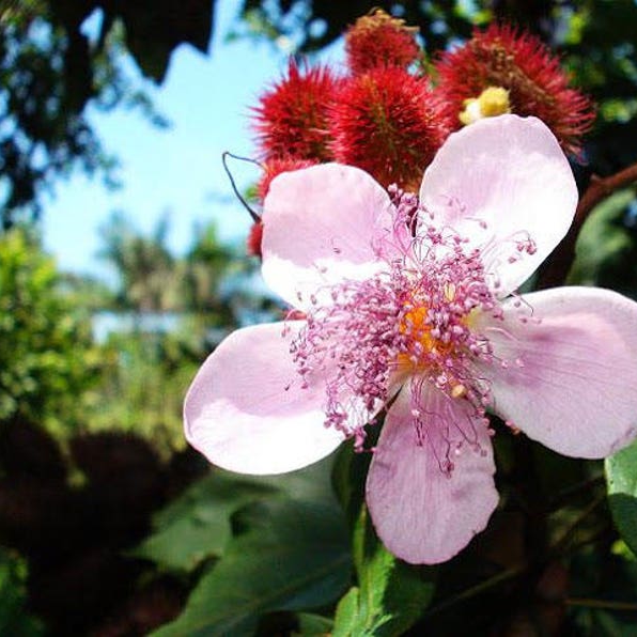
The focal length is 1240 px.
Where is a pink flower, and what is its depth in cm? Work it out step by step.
Location: (428, 338)
Edge pixels: (184, 410), (628, 299)
Apparent span = √((628 - 184)² + (410 - 299)²) = 458 px
Actual span ≈ 5.0 cm
Depth = focal length · actual span / apparent span = 1240 · 5.0 / 458 = 13.5 cm
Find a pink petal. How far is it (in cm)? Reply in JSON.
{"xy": [578, 369], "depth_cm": 13.2}
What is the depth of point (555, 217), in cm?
13.3
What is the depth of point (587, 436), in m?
0.13
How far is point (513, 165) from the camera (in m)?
0.13
